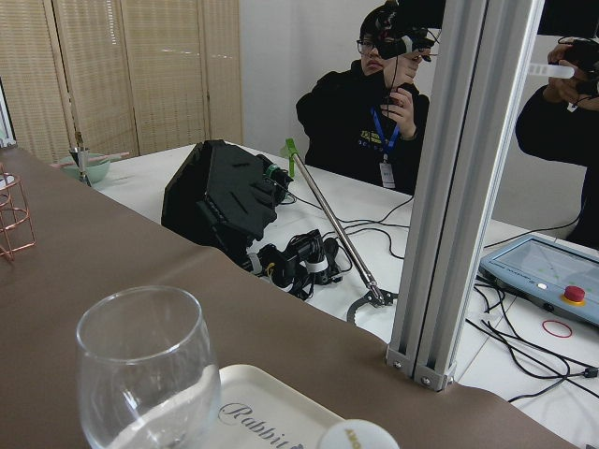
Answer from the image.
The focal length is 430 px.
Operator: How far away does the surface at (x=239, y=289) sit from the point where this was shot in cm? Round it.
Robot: 59
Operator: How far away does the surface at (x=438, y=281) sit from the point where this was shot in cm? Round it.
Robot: 40
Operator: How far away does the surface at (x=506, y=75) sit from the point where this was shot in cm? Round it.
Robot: 31
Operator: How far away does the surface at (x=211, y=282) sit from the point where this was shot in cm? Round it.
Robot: 61
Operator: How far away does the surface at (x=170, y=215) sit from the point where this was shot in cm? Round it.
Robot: 79
